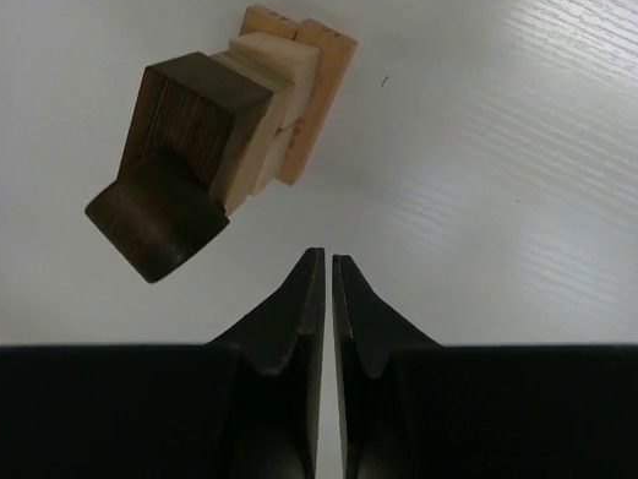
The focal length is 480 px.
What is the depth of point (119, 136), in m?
0.271
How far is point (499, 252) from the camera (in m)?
0.239
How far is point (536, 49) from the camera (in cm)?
19.8
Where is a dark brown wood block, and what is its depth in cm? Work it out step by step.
Location: (197, 108)
Edge pixels: (135, 110), (249, 139)
Size in pixels = sqrt((249 - 135)**2 + (139 - 110)**2) = 118 px
Real size ~ 3.4 cm
Distance = focal length * real size / size in pixels = 480 * 3.4 / 118 = 13.8 cm
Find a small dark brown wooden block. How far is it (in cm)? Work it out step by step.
Location: (157, 214)
Edge pixels: (121, 172), (193, 254)
Size in pixels = sqrt((193 - 121)**2 + (254 - 172)**2) = 109 px
Real size ~ 3.0 cm
Distance = focal length * real size / size in pixels = 480 * 3.0 / 109 = 13.2 cm
